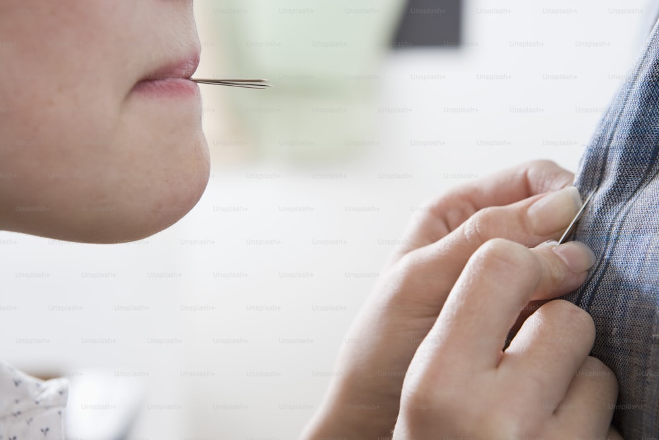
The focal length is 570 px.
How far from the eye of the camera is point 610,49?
81.9 inches

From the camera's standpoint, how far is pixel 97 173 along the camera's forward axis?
0.50 metres

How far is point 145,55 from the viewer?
50 cm

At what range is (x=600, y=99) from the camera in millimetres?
2117

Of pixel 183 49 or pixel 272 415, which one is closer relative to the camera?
pixel 183 49

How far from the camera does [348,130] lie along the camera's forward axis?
2381mm

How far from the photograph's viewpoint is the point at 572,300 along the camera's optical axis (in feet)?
1.63

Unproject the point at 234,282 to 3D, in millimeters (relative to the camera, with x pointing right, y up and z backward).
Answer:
(-380, -250, -2262)

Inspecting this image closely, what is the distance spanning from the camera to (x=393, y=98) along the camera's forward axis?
238 cm

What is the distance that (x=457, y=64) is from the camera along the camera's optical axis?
2307 mm

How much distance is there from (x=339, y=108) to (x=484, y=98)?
584mm

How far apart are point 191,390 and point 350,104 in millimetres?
1309

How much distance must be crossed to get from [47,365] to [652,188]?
6.81 feet

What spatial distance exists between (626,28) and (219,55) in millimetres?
1506

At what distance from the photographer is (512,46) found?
2.25 m

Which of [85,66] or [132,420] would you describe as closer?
[85,66]

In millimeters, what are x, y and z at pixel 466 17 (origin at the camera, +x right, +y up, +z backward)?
(544, 805, -2256)

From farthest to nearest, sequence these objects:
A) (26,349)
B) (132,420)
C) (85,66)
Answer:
1. (26,349)
2. (132,420)
3. (85,66)

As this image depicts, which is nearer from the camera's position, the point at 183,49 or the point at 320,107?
the point at 183,49

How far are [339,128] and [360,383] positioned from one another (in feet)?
5.78

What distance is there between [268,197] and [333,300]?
0.52 metres

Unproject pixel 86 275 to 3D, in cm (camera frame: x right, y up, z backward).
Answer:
(-87, -20, -203)

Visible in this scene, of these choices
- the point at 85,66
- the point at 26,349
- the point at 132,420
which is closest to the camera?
the point at 85,66
